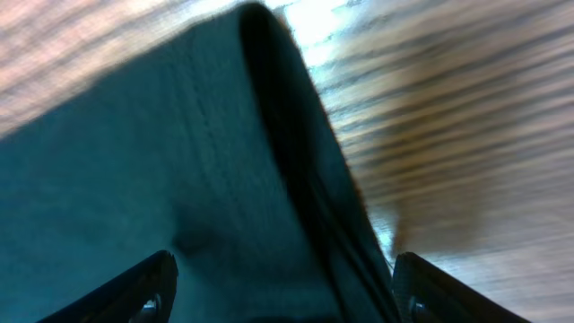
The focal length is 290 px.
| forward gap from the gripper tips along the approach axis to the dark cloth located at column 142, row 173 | 2.7 cm. |
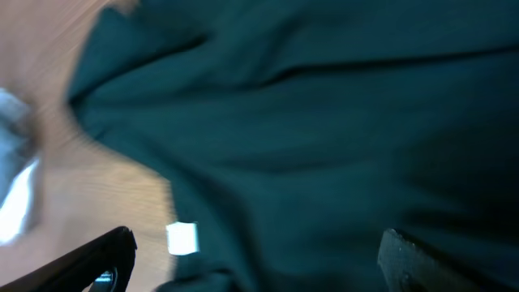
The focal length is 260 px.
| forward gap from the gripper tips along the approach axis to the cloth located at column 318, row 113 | 9.0 cm. |
